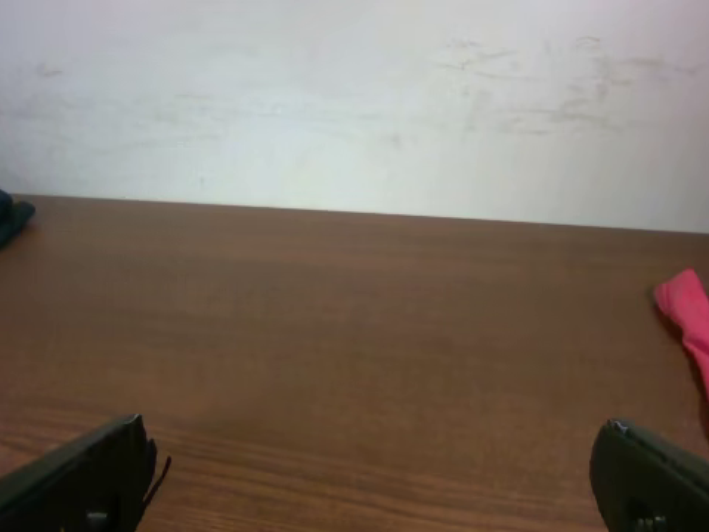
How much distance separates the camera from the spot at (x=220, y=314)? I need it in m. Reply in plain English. The estimated depth of the spot at (x=220, y=314) from the camera is 0.441m.
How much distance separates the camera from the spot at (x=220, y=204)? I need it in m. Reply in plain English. The estimated depth of the spot at (x=220, y=204) from the camera is 0.669m.
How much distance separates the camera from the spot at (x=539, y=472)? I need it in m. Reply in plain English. The estimated depth of the spot at (x=539, y=472) from the camera is 0.284m.
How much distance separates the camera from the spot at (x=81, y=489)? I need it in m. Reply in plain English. The estimated depth of the spot at (x=81, y=489) from the camera is 0.074m.
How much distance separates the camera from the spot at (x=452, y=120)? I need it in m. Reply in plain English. The estimated depth of the spot at (x=452, y=120) from the camera is 0.556m.
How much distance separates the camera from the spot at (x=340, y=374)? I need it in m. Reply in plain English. The estimated depth of the spot at (x=340, y=374) from the camera is 0.364m.
